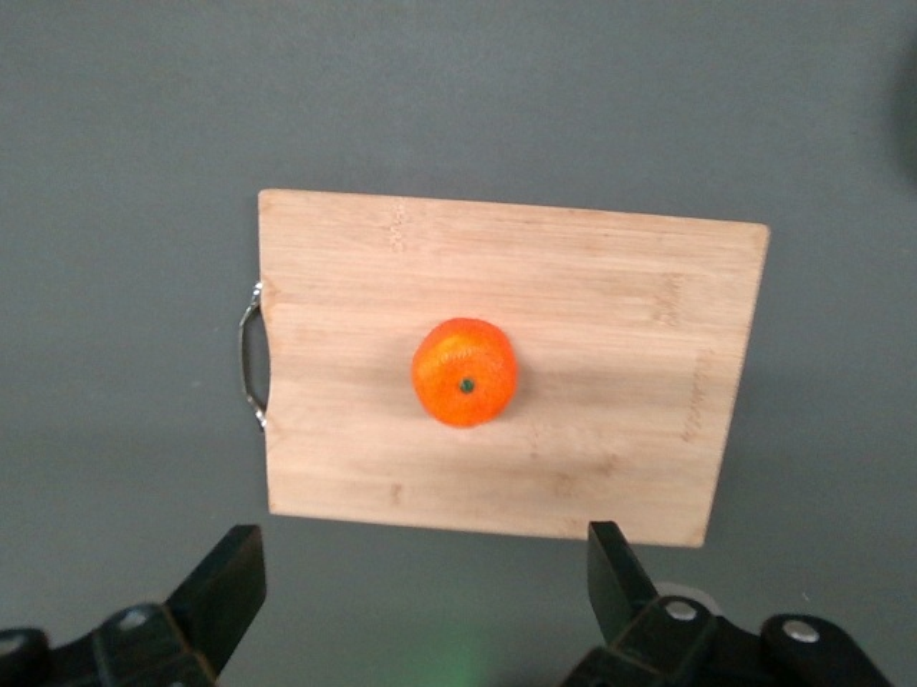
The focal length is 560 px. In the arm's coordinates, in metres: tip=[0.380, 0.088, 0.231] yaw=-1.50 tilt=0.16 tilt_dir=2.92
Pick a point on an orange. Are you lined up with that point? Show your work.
Orange: pixel (463, 368)
Going straight down, the gripper lands at: (458, 384)
Gap right in the picture ≈ 0.003 m
Gap up in the picture ≈ 0.010 m
Picture right, in the arm's axes = (cos(yaw), sin(yaw)) = (cos(-1.50), sin(-1.50)) = (0.071, -0.997)
Picture up, in the arm's axes = (-sin(yaw), cos(yaw)) = (0.997, 0.071)
Move = gap right × picture right + gap up × picture up = 0.003 × (0.071, -0.997) + 0.010 × (0.997, 0.071) = (0.010, -0.002) m
Target = tip + move = (0.380, 0.088) + (0.010, -0.002) = (0.390, 0.086) m
Distance to move = √(0.010² + (-0.002)²) = 0.010 m
Lined up (within 0.02 m)? 0.010 < 0.02, so yes
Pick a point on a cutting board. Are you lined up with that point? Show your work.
Cutting board: pixel (622, 308)
Going straight down, the gripper lands at: (458, 384)
Gap right in the picture ≈ 0.108 m
Gap up in the picture ≈ 0.035 m
Picture right, in the arm's axes = (cos(yaw), sin(yaw)) = (cos(-1.50), sin(-1.50)) = (0.071, -0.997)
Picture up, in the arm's axes = (-sin(yaw), cos(yaw)) = (0.997, 0.071)
Move = gap right × picture right + gap up × picture up = 0.108 × (0.071, -0.997) + 0.035 × (0.997, 0.071) = (0.043, -0.105) m
Target = tip + move = (0.380, 0.088) + (0.043, -0.105) = (0.423, -0.017) m
Distance to move = √(0.043² + (-0.105)²) = 0.113 m
Lined up (within 0.02 m)? 0.113 ≥ 0.02, so no
